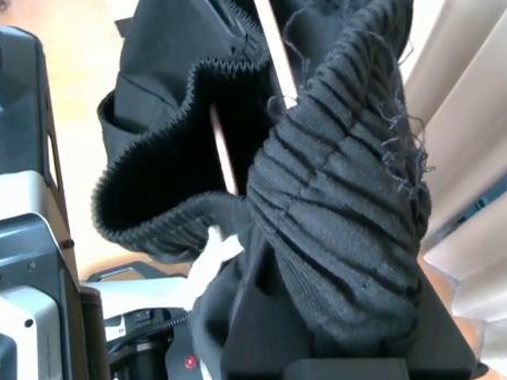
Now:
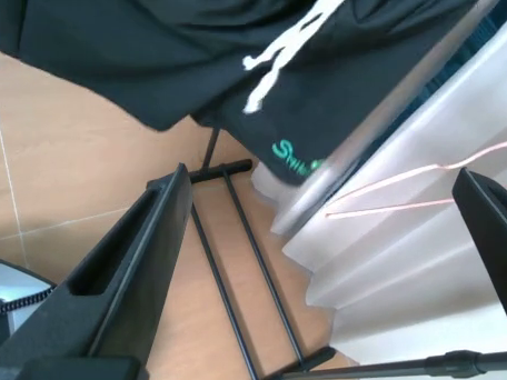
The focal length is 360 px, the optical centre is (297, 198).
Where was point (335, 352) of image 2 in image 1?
[487, 369]
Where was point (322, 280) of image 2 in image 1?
[469, 291]
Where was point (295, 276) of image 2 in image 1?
[435, 284]
